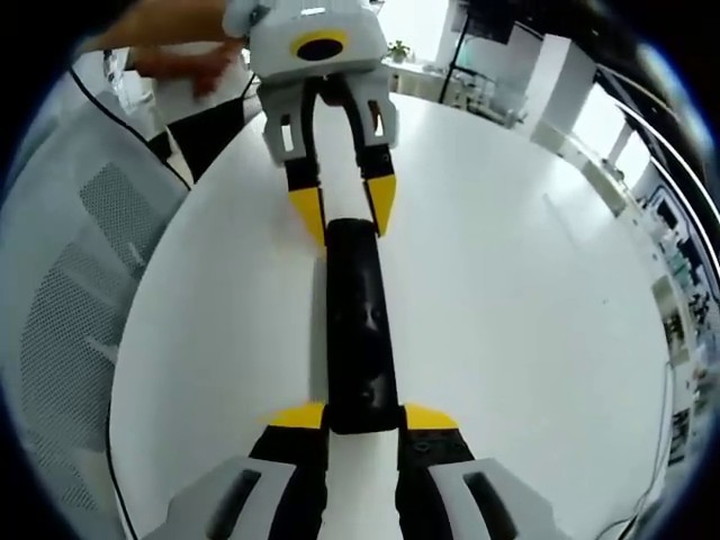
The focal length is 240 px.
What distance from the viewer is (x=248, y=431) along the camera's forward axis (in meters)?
0.123

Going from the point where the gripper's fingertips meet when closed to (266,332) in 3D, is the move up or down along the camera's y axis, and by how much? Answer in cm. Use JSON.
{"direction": "up", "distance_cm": 2.5}

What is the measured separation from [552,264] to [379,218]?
0.807 feet

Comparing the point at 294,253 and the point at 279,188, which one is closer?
the point at 294,253

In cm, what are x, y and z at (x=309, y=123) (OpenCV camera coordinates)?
(-3.6, -11.7, 13.5)

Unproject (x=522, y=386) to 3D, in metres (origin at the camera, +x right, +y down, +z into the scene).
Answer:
(0.137, 0.082, 0.156)

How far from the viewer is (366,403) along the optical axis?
109 millimetres

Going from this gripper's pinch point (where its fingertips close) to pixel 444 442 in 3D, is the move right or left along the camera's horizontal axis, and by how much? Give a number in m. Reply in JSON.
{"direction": "right", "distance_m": 0.019}

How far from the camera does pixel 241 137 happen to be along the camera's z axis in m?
0.312

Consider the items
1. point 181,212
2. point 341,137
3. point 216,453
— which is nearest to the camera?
point 216,453

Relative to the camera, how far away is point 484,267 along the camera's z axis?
214mm

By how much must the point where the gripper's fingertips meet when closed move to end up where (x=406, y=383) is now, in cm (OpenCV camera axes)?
(2.0, 0.9, 2.5)

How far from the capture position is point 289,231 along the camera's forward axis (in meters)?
0.209

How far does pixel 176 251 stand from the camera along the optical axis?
18.4 centimetres

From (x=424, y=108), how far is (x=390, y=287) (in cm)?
59.1

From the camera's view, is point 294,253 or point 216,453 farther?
point 294,253

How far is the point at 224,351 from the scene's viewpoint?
0.147 m

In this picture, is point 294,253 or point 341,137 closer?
point 294,253

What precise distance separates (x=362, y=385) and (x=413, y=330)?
0.239ft

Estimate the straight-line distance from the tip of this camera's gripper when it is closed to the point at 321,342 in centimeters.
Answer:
5.5

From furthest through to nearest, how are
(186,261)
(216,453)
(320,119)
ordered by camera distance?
(320,119), (186,261), (216,453)

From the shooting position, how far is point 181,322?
15.2 centimetres

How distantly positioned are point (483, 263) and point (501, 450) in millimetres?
174

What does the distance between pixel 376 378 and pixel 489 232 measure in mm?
221

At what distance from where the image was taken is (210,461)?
105 mm

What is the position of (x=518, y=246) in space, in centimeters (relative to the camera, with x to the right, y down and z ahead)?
(18.9, -5.1, 23.9)

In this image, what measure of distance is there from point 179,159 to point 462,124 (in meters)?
2.182
